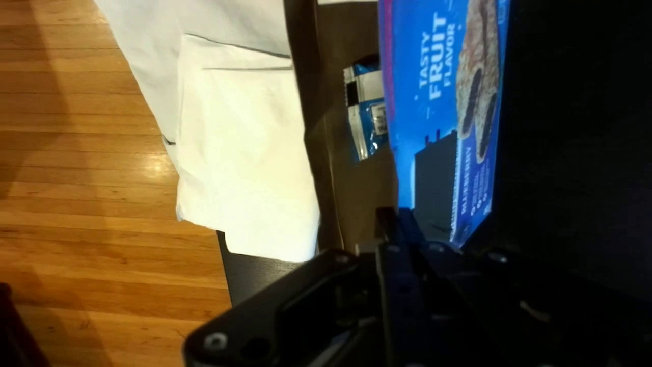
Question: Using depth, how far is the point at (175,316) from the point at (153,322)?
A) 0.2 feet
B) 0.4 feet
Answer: B

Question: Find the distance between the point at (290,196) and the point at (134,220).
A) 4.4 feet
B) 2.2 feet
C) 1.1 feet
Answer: A

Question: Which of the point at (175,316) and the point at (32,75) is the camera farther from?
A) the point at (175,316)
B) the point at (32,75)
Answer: A

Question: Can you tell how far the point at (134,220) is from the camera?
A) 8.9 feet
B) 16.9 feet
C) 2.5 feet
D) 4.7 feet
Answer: D

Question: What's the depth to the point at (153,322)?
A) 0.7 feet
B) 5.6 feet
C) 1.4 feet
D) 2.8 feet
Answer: B

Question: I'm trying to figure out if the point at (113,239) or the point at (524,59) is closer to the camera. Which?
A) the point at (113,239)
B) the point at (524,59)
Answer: B

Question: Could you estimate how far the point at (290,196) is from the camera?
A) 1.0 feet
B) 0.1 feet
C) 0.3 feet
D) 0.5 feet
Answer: A

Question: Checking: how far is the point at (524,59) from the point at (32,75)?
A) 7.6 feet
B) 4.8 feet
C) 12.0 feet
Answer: B

